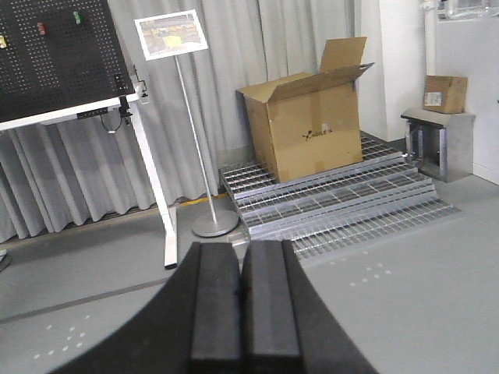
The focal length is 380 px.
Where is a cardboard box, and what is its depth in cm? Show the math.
Position in the image: (444, 97)
Endpoints: (442, 112), (446, 76)
Span in pixels = sqrt((446 - 442)^2 + (112 - 76)^2) = 36 px
Actual span ≈ 19.4 cm
Depth = focal length * actual span / span in pixels = 380 * 19.4 / 36 = 204.8 cm
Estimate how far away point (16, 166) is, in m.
2.314
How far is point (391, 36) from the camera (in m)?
2.414
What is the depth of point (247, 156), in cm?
266.3
